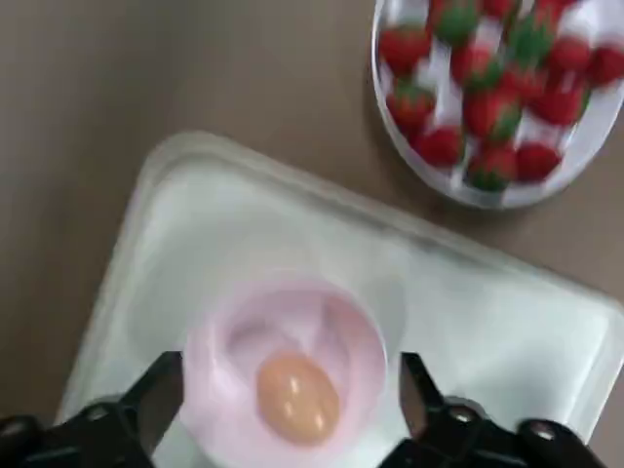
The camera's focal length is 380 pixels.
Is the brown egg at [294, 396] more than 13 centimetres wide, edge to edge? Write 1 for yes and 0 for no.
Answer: 0
